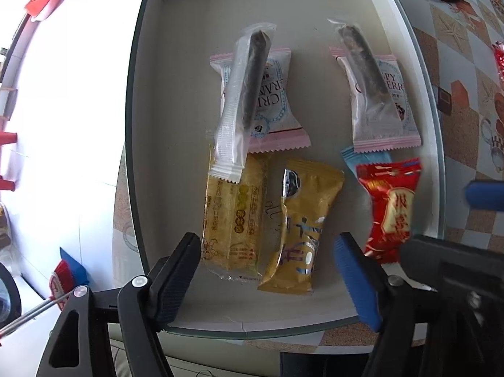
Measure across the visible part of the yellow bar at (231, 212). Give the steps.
Real span ≈ 3.6 cm
Edge pixels: (204, 210), (261, 215)
Apparent span = √((261 - 204)² + (215 - 210)²) = 57 px
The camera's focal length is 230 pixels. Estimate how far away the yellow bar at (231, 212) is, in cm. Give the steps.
Depth = focal length · real span / apparent span = 230 · 3.6 / 57 = 14.5 cm
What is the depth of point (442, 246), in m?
0.06
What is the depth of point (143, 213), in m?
0.13
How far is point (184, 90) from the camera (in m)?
0.15
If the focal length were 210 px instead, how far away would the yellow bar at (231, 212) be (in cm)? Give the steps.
Depth = focal length · real span / apparent span = 210 · 3.6 / 57 = 13.3 cm
